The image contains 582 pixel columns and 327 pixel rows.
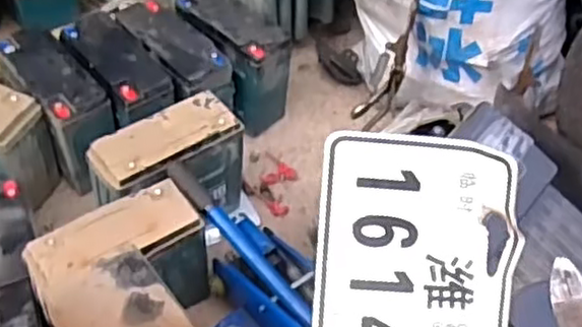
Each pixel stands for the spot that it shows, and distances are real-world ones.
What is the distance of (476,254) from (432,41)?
0.74 m

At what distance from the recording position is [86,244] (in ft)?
2.53

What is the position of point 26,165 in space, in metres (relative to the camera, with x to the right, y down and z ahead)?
(-0.337, 0.002, 0.920)

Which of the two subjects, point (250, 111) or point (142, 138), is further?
point (250, 111)

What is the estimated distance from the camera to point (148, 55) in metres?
0.97

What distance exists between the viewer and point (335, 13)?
4.249ft

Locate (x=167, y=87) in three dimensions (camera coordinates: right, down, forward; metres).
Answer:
(-0.166, -0.102, 0.955)

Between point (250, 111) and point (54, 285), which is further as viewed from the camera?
point (250, 111)

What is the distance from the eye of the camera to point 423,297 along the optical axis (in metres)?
0.33

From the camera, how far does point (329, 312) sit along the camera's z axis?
32.3 cm

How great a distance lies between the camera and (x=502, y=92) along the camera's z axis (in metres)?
0.90

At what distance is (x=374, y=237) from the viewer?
326mm

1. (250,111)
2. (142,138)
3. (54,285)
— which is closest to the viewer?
(54,285)

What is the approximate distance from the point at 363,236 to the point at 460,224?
0.150ft

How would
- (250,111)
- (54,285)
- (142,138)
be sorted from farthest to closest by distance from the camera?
(250,111) > (142,138) > (54,285)

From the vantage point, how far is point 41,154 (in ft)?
3.12

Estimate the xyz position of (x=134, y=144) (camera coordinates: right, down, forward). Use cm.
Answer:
(-18.5, -2.3, 84.6)

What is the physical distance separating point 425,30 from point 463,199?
0.73 m

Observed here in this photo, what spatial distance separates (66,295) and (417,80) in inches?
24.88

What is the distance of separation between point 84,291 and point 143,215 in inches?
5.03

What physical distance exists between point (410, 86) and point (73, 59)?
503 mm

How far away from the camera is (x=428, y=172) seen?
0.32 meters
